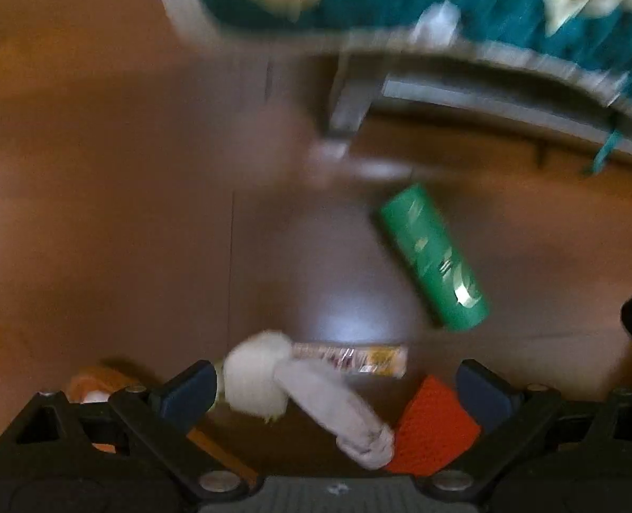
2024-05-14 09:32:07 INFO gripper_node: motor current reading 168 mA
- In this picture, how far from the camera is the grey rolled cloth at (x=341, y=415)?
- 326 millimeters
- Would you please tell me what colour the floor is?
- The floor is brown.
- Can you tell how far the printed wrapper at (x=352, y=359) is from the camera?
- 368 millimeters
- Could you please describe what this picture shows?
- A gripper is over a shiny brown floor where a green cylinder, a printed wrapper, a pale rolled cloth, a whitish ball-like item and a red textured item lie near a piece of furniture with a teal cover.
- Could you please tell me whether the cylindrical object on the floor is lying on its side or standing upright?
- Lying on its side
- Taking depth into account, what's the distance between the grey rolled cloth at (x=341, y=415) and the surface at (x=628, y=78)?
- 342 millimeters
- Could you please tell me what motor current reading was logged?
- 168 mA
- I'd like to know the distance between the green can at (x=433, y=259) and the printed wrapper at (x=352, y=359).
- 122 millimeters
